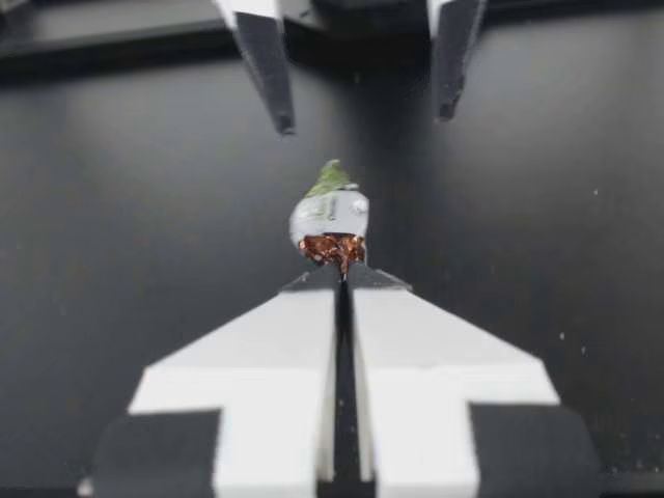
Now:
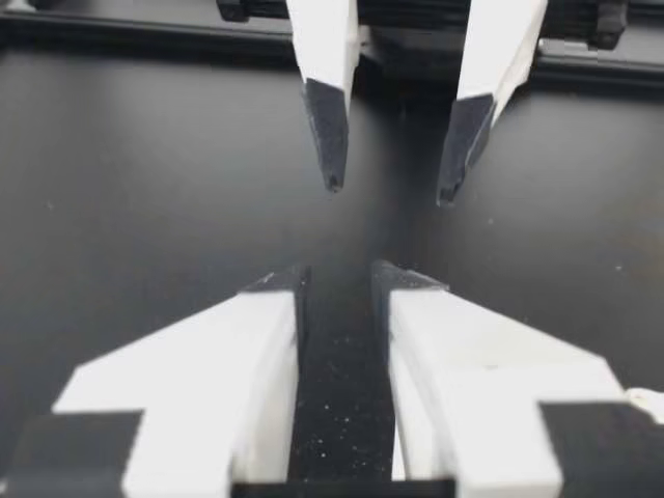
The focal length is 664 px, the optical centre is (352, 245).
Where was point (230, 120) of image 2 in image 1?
[184, 120]
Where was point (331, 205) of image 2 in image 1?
[299, 187]
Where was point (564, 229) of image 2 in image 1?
[540, 164]
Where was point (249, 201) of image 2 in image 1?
[215, 200]
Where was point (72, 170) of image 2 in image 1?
[34, 204]
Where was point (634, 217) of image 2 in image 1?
[609, 136]
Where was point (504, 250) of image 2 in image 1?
[481, 198]
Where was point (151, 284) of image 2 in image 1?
[130, 305]
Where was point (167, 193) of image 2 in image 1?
[132, 208]
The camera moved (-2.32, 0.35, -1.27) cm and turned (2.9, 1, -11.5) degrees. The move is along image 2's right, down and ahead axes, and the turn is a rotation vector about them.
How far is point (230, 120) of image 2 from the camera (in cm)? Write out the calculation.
Same point in image 1: (184, 120)
Lens distortion: small
Without the rotation = (184, 120) rotated by (-2.9, -1, 11.5) degrees = (198, 122)
Shift in x = 198 - 230 = -32 px
Pixels from centre = 198 - 352 = -154 px
Depth = (focal length * move right - pixels from centre * move ahead) / shift = (664 * (-2.32) - (-154) * (-1.27)) / (-32) = (-1540.48 - 195.58) / (-32) = -1736.06 / (-32) = 54.3 cm
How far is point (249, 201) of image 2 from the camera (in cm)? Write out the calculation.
Same point in image 1: (215, 200)
Lens distortion: small
Without the rotation = (215, 200) rotated by (-2.9, -1, 11.5) degrees = (212, 206)
Shift in x = 212 - 249 = -37 px
Pixels from centre = 212 - 352 = -140 px
Depth = (focal length * move right - pixels from centre * move ahead) / shift = (664 * (-2.32) - (-140) * (-1.27)) / (-37) = (-1540.48 - 177.8) / (-37) = -1718.28 / (-37) = 46.4 cm
